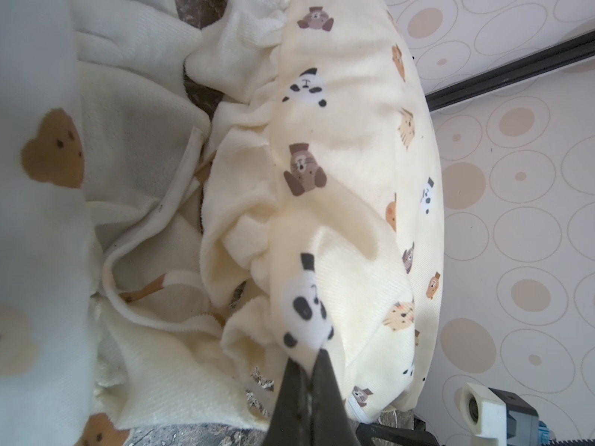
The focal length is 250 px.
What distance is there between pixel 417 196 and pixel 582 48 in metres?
0.584

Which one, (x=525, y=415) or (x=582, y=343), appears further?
(x=582, y=343)

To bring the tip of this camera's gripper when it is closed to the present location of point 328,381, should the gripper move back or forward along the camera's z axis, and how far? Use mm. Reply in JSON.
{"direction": "back", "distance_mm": 21}

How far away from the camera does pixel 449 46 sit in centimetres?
49.1

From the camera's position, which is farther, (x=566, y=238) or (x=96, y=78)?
(x=566, y=238)

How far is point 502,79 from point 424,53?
7.39 inches

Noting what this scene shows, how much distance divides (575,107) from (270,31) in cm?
63.5

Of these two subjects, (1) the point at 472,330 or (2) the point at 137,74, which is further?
(1) the point at 472,330

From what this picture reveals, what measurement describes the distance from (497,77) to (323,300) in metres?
0.699

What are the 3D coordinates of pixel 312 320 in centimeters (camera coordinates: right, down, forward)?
(0.5, 3.1, 8.4)

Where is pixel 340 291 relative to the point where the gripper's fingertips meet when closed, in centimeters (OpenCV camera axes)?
(1.3, -2.4, 0.5)

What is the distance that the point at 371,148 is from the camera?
6.02 inches

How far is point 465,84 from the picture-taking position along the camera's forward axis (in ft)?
1.887

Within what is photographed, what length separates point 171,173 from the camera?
18.2 cm

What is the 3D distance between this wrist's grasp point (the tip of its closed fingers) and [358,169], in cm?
9.7

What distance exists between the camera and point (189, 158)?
0.595 feet

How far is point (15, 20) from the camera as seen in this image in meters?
0.091

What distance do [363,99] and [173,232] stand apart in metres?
0.151

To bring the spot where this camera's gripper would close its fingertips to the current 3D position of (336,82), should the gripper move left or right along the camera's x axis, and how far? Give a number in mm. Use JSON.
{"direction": "right", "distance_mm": 21}

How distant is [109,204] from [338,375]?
0.147 metres

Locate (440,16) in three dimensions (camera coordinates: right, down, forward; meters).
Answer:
(0.257, -0.347, 0.434)

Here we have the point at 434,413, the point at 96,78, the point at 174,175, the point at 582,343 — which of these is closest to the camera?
the point at 96,78

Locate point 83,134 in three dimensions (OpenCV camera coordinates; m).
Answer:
(-0.111, -0.043, 0.135)

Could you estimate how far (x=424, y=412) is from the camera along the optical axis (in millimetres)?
569

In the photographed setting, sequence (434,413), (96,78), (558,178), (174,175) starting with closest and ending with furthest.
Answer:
(96,78) → (174,175) → (558,178) → (434,413)

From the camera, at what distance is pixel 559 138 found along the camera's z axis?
0.473 m

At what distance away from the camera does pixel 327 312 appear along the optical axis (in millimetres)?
89
